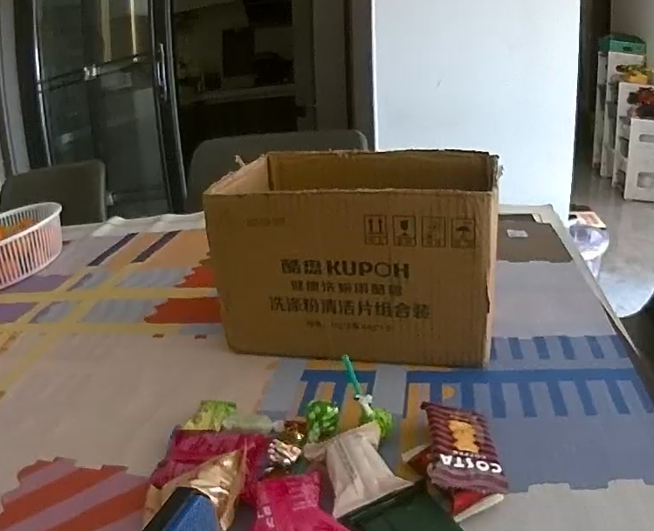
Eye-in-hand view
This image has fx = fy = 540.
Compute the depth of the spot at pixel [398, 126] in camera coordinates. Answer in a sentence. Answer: The spot at pixel [398, 126] sits 1.54 metres from the camera.
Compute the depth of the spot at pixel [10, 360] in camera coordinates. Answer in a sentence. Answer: The spot at pixel [10, 360] sits 0.52 metres from the camera.
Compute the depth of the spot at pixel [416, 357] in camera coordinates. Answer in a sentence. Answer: The spot at pixel [416, 357] sits 0.42 metres from the camera.
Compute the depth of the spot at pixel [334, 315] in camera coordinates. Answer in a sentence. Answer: The spot at pixel [334, 315] sits 0.43 metres from the camera.
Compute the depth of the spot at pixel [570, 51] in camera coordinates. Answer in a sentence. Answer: The spot at pixel [570, 51] sits 1.33 metres from the camera.
